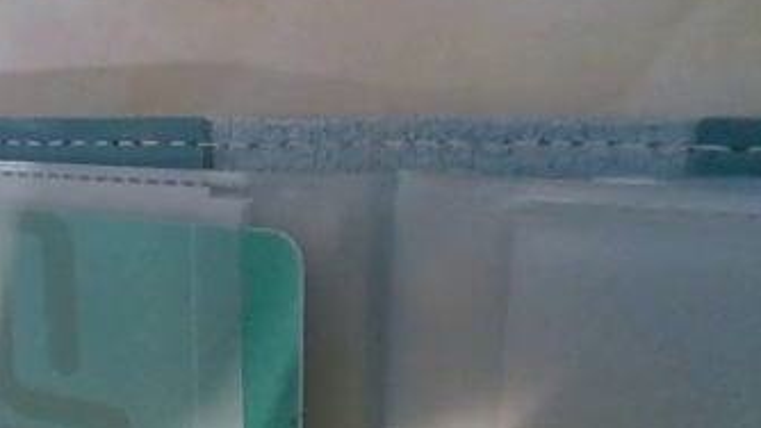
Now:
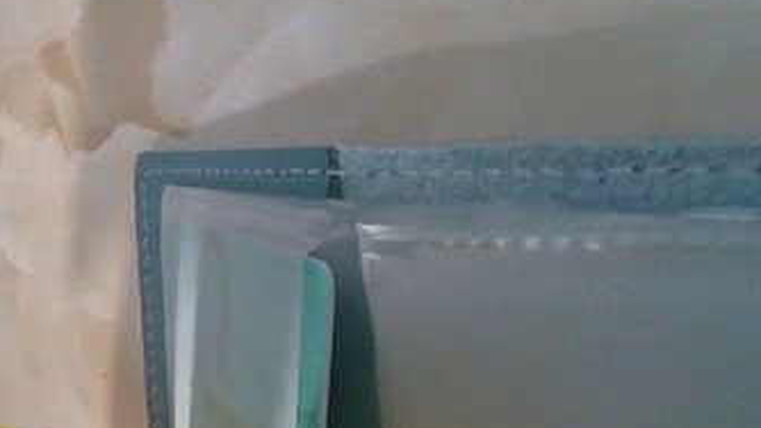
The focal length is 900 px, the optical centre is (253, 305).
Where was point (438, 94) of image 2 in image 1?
[228, 60]
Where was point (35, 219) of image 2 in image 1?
out of view
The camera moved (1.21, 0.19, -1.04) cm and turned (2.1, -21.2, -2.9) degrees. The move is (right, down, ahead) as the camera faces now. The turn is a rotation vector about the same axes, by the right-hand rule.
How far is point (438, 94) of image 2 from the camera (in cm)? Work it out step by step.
Match in image 1: (228, 60)
Lens distortion: small
Without the rotation = (228, 60) rotated by (-2.1, 21.2, 2.9) degrees = (585, 89)
Shift in x = 585 - 438 = 147 px
Pixels from centre = 585 - 253 = 332 px
Depth = (focal length * move right - pixels from centre * move ahead) / shift = (900 * 1.21 - 332 * (-1.04)) / 147 = (1089 - (-345.28)) / 147 = 1434.28 / 147 = 9.8 cm
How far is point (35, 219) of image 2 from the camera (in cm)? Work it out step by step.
Match in image 1: out of view, so can't triangulate
Estimated depth: about 17.4 cm
